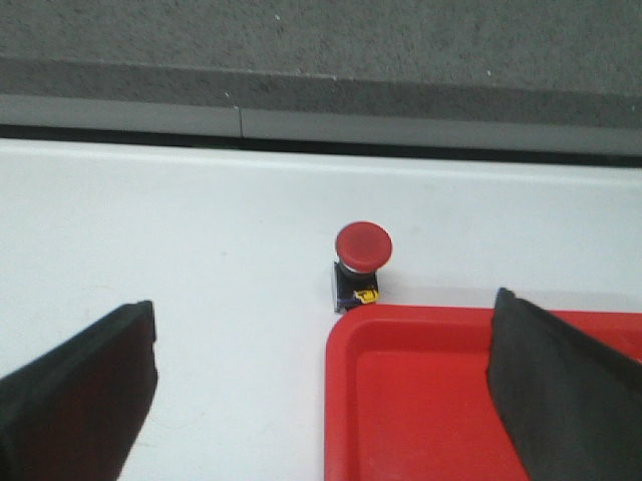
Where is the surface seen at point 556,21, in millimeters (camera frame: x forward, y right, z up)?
(463, 219, 184)

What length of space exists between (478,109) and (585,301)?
0.177 metres

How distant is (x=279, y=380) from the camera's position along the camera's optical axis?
1.125 ft

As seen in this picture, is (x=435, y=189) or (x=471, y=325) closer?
(x=471, y=325)

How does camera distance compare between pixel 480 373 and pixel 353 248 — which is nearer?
pixel 353 248

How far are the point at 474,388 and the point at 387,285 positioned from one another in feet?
0.319

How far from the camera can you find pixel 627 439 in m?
0.066

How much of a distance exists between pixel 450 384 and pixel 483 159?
234 millimetres

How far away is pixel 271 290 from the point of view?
384mm

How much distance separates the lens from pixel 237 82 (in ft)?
1.304

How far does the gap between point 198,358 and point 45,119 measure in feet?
0.891

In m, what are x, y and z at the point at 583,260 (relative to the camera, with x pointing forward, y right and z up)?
(0.420, 0.221, -0.035)

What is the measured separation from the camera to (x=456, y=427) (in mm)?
331

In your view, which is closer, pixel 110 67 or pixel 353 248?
pixel 353 248

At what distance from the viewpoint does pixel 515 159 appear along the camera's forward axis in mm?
489

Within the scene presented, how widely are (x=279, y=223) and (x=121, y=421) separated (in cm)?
33.7

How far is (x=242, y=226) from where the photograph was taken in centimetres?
41.8

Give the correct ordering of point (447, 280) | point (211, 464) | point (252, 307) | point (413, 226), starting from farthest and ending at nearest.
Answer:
1. point (413, 226)
2. point (447, 280)
3. point (252, 307)
4. point (211, 464)

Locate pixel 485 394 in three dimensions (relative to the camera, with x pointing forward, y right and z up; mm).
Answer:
(345, 114, -123)

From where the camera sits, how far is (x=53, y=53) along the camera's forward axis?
38.6 centimetres

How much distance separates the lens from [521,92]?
15.82 inches

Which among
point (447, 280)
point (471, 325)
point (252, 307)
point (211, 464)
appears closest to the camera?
point (211, 464)

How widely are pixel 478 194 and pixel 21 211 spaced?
0.397m
